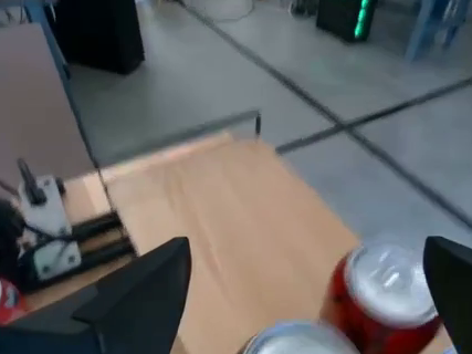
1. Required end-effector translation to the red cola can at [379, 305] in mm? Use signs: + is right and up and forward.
(+42, -54, +49)
